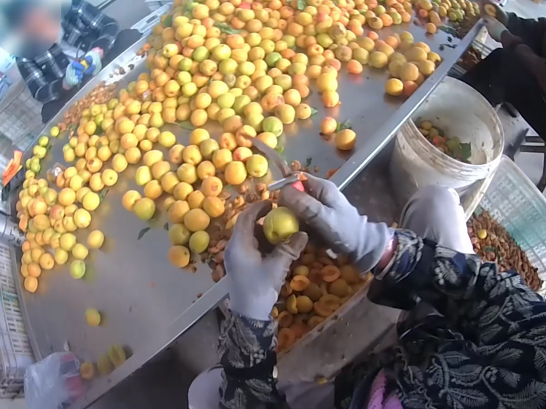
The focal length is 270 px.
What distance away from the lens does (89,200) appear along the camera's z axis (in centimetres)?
59.0

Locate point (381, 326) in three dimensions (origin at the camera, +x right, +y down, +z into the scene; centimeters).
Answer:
(34.7, 37.5, 74.6)

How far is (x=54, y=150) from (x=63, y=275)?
1.927 feet

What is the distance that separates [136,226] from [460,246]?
2.151 ft

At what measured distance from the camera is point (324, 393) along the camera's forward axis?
1.287 ft

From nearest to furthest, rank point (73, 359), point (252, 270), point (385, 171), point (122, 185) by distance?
point (252, 270) < point (73, 359) < point (122, 185) < point (385, 171)

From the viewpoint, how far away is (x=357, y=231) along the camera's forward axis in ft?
0.96

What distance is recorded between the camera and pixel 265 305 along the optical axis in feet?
0.93

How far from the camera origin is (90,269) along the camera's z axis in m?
0.55

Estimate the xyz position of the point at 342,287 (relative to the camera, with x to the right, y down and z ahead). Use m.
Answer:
(0.159, 0.185, 0.582)

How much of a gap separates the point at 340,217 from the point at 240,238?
0.11 m

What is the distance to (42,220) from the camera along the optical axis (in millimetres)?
563

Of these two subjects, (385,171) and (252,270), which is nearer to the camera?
(252,270)

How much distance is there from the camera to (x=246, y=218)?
315 mm

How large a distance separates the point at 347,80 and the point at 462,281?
1.874 feet

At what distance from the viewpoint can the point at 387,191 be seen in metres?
0.94

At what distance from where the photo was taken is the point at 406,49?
0.62m

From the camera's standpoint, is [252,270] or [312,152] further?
[312,152]

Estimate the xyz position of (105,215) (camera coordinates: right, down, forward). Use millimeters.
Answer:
(-428, 25, 608)

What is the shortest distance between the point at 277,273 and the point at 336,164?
326 mm

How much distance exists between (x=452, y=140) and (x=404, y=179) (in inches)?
10.39

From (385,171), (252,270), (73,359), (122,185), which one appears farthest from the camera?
(385,171)
